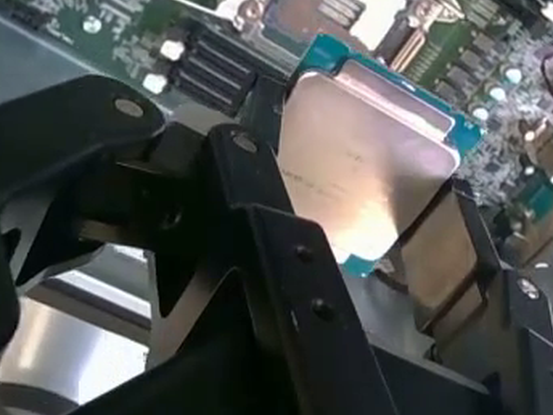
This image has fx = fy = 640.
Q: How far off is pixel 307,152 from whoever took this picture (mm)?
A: 139 mm
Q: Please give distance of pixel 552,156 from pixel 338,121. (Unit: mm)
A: 233 mm
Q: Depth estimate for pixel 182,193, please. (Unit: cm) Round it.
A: 11 cm
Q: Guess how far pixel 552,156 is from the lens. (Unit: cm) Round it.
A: 33 cm
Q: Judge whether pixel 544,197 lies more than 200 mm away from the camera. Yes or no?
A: Yes
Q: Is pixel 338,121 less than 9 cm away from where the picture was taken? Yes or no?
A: No
